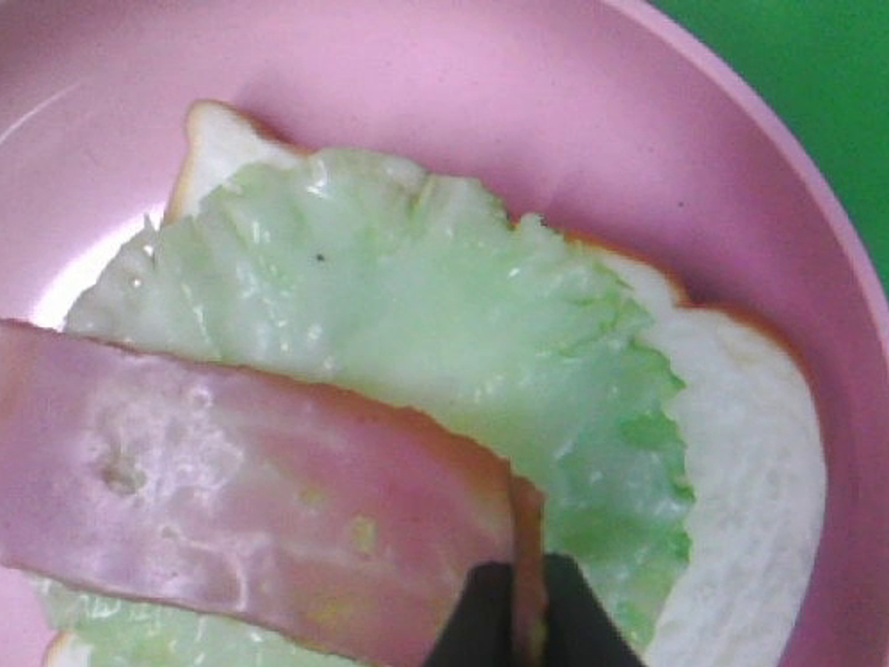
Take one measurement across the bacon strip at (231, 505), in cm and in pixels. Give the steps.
Real size ≈ 3.8 cm
Edges: (203, 610), (268, 375)
Apparent size = sqrt((268 - 203)^2 + (610 - 375)^2) = 244 px
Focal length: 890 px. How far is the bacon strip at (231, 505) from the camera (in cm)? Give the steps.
Depth = focal length * real size / apparent size = 890 * 3.8 / 244 = 13.9 cm
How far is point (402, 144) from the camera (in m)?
0.165
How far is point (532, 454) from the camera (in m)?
0.157
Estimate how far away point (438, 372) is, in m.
0.156
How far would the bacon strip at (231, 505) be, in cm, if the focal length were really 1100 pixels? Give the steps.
Depth = focal length * real size / apparent size = 1100 * 3.8 / 244 = 17.1 cm
